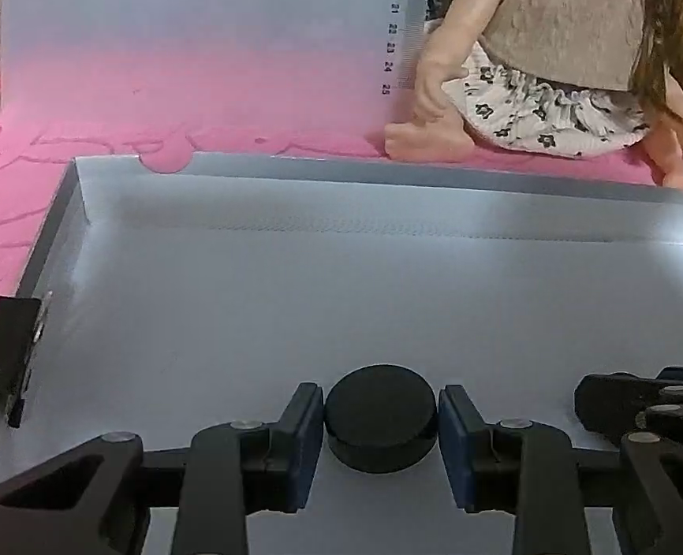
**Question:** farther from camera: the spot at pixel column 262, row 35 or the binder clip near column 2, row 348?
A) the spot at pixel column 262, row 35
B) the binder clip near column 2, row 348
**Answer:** A

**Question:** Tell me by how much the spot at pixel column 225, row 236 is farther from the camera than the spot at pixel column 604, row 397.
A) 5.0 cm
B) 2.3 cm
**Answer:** A

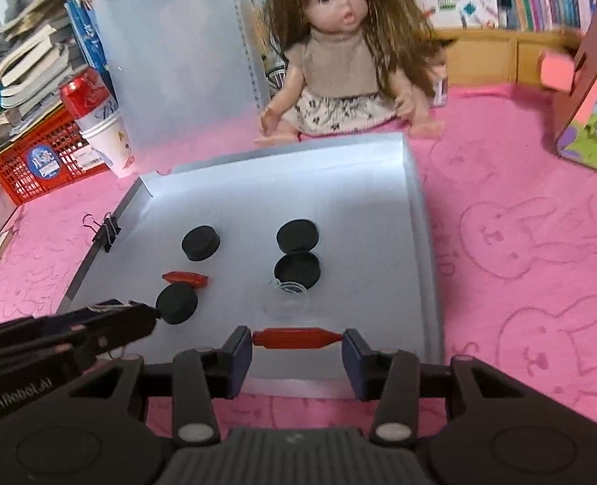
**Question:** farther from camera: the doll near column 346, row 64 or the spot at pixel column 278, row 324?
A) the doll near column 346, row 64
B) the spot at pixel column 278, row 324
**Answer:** A

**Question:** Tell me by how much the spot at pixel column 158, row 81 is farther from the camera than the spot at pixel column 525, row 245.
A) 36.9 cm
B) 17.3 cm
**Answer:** B

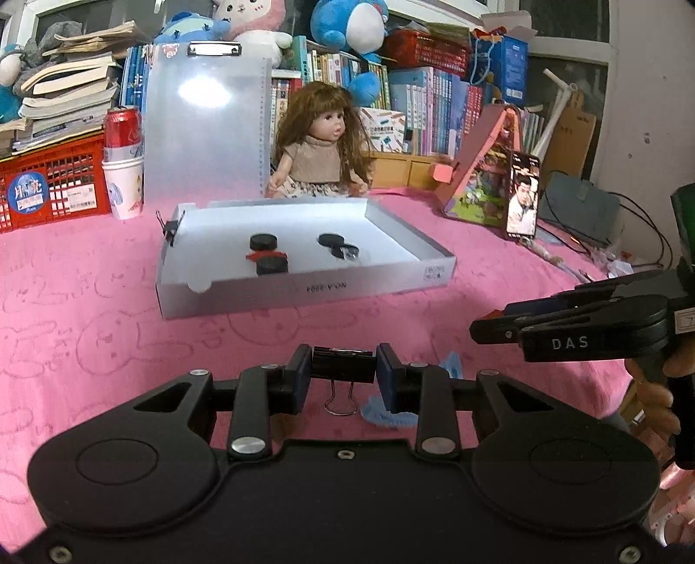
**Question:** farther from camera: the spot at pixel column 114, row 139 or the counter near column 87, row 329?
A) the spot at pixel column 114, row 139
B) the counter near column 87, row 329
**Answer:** A

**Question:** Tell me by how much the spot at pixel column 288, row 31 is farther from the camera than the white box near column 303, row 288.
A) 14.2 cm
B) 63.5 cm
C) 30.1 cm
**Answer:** C

